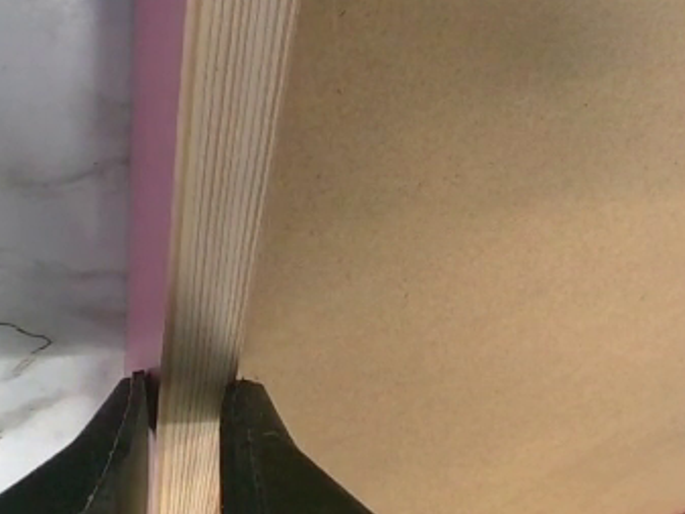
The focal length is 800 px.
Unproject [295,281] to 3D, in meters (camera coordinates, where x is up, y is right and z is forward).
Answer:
(-0.005, -0.009, 0.151)

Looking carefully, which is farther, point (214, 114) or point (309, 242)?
point (309, 242)

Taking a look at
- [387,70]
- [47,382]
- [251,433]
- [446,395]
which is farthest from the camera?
[446,395]

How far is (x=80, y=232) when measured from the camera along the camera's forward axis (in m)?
0.13

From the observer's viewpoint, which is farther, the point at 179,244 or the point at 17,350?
the point at 17,350

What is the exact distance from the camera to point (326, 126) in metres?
0.13

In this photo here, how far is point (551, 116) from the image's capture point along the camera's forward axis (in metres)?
0.15

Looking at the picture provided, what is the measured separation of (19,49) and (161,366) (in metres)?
0.06

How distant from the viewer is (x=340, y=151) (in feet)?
0.44

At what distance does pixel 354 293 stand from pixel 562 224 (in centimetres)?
4.9

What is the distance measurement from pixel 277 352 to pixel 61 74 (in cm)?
7.4

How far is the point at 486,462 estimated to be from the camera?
23.8 centimetres

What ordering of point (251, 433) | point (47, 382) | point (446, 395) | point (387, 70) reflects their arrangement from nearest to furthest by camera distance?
point (251, 433) → point (387, 70) → point (47, 382) → point (446, 395)

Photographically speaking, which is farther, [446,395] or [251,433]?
[446,395]

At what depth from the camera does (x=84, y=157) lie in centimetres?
12.2

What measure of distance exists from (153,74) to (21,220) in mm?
35

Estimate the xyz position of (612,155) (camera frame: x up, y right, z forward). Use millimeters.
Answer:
(20, 54, 171)

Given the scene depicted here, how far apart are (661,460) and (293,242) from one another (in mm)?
220

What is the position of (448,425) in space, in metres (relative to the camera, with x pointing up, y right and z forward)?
(-0.045, 0.027, 0.214)

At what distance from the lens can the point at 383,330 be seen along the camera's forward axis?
0.17m

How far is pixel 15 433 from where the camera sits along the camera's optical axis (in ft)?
0.51

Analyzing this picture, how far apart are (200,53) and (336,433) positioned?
11.4 centimetres

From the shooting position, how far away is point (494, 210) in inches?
6.46
